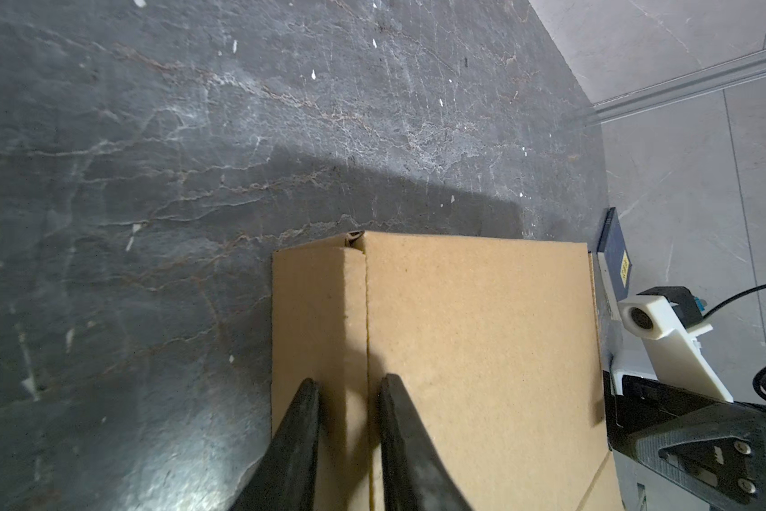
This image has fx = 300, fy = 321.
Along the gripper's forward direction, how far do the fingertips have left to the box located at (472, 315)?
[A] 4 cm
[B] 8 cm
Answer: A
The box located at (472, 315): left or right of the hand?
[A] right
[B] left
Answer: A
